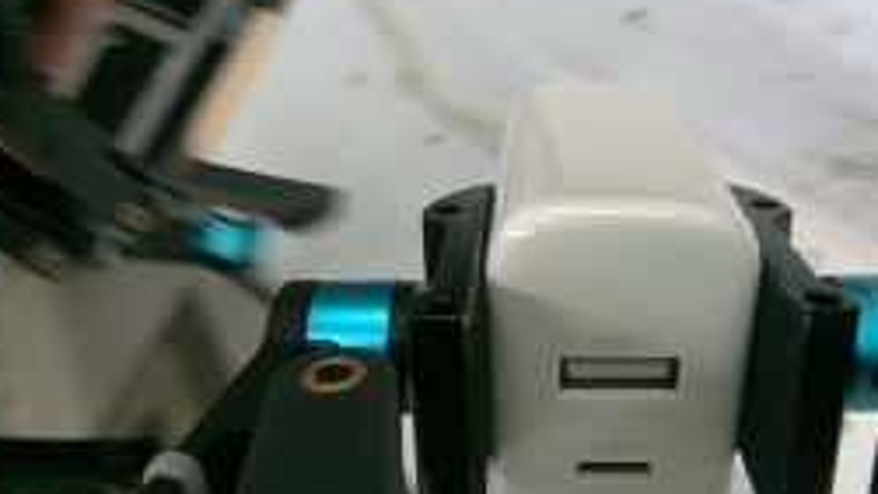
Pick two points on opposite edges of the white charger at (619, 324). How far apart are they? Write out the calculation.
Real size ≈ 2.9 cm
Opposite edges: (491, 324), (750, 324)
Size in the image = 750 − 491 = 259 px
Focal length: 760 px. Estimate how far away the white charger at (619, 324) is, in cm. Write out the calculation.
Distance from the camera = focal length × real size ÷ size in the image = 760 × 2.9 ÷ 259 = 8.5 cm
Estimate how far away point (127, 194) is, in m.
0.183
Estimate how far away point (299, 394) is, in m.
0.067
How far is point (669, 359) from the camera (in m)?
0.086
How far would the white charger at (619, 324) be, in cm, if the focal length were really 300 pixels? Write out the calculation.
Distance from the camera = focal length × real size ÷ size in the image = 300 × 2.9 ÷ 259 = 3.4 cm
